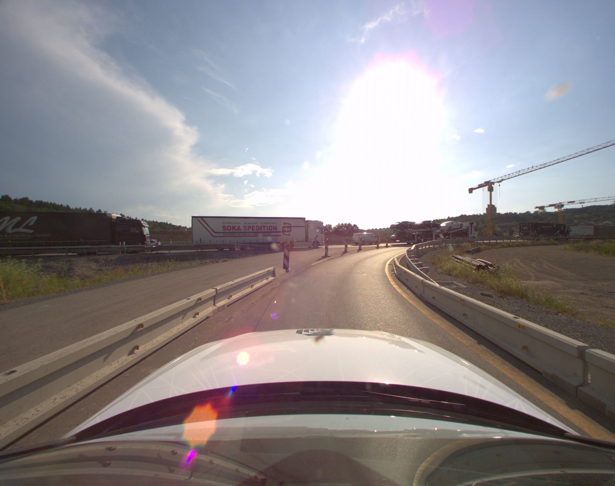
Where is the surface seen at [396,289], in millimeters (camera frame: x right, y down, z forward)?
(2716, 1520, 7374)

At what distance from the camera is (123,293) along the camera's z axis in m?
6.45

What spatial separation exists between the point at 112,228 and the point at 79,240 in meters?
2.62

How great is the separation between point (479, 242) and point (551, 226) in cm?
3417

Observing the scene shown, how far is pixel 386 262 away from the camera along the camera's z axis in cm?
1539

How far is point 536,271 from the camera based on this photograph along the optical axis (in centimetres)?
1497

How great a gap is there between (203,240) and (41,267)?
59.5ft

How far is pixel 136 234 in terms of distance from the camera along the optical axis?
23.8 metres

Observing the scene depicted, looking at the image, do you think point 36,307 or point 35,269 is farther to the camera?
point 35,269

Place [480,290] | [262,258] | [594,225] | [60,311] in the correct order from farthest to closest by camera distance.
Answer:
[594,225] → [262,258] → [480,290] → [60,311]

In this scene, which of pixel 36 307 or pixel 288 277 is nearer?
pixel 36 307

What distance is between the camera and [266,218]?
28848 mm

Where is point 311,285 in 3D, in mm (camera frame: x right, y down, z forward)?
(-6, 1499, 7905)

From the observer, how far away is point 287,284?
26.4 ft

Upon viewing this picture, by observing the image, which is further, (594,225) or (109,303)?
(594,225)

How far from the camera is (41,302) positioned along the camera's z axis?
5.73 meters

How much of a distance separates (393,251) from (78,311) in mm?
23685

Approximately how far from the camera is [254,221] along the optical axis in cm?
2829

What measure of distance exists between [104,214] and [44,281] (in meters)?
18.8

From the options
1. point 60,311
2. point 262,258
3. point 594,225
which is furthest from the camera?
point 594,225

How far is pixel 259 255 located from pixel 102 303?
15923 millimetres

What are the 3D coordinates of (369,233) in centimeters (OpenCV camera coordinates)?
(990, -131, 3935)

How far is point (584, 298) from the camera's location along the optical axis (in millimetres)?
8056
